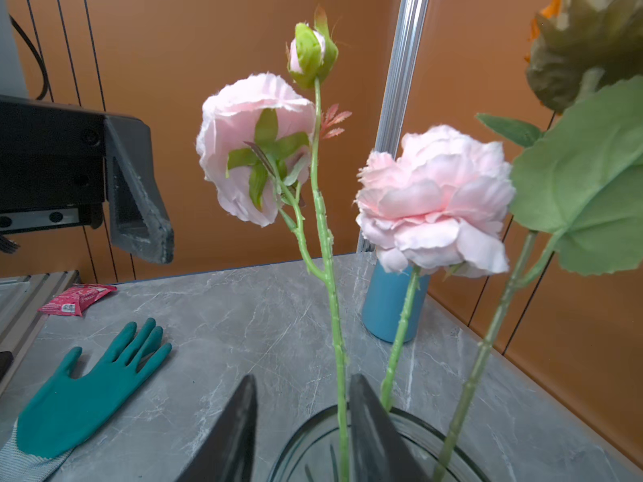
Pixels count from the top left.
- So which is further, pixel (215, 31) or pixel (46, 334)?
- pixel (215, 31)
- How far from the camera would you say pixel (492, 368) is?
- 47.2 cm
- Need depth of pixel (203, 40) from the camera.
- 48.1 cm
- Could you estimate how far pixel (240, 27) is from the camera?
- 49.8 cm
- Could you estimate how far pixel (617, 431) is from the camera?
- 40.7 cm
- What's the z-distance of pixel (620, 405) from the camera?
- 40.2 cm
